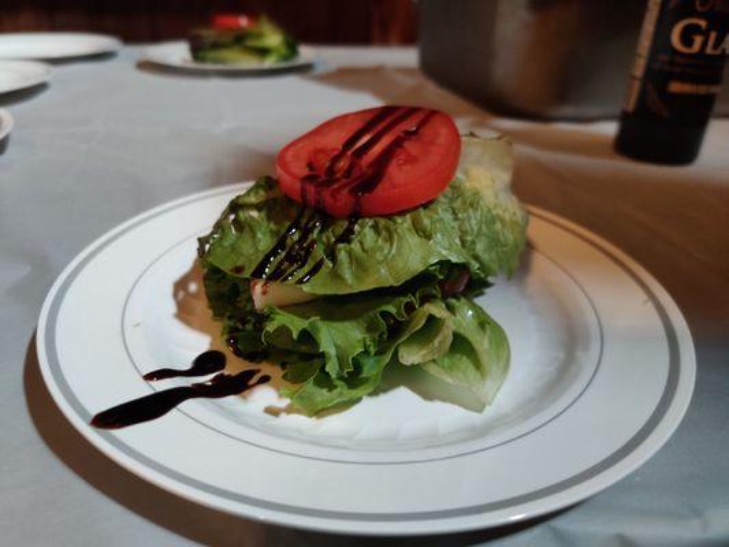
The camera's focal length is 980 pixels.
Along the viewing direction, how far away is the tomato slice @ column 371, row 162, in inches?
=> around 14.7 inches
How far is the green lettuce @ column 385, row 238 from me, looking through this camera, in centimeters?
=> around 36.7 centimeters
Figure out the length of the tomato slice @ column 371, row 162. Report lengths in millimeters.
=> around 71 millimeters
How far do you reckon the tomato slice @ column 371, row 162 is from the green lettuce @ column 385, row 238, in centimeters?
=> around 3.1 centimeters
